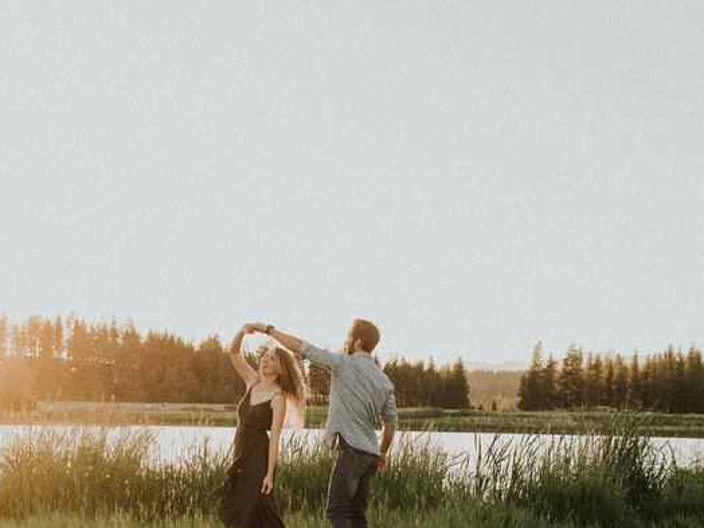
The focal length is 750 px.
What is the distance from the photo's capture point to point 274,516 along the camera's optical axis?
6.66 metres

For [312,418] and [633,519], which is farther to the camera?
[312,418]

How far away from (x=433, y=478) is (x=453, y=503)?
4.59ft

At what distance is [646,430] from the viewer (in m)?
14.3

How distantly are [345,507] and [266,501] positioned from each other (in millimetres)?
780

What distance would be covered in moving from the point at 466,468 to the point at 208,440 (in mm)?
4414

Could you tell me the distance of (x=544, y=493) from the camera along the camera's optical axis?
36.8ft

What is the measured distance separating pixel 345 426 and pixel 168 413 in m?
62.5

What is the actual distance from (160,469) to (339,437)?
227 inches

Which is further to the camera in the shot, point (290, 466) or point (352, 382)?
point (290, 466)

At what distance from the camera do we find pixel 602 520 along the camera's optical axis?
11.1 meters

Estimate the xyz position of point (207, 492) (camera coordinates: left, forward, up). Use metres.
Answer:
(2.18, 10.81, -3.46)

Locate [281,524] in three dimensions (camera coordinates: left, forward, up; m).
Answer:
(0.65, 6.58, -2.38)

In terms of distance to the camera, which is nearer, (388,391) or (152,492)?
(388,391)

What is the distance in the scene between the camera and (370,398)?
6.39m

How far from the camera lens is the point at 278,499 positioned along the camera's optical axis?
11.0 m

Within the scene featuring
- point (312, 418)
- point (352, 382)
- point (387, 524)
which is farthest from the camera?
point (312, 418)

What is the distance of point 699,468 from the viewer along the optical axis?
16.5m

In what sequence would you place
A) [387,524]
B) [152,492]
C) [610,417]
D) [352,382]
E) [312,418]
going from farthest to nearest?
[312,418], [610,417], [152,492], [387,524], [352,382]

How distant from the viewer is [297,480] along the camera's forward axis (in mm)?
11523

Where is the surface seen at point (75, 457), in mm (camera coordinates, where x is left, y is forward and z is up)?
(4127, 10580, -2920)

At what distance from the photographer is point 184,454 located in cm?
1234

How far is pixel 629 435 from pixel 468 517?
5641mm
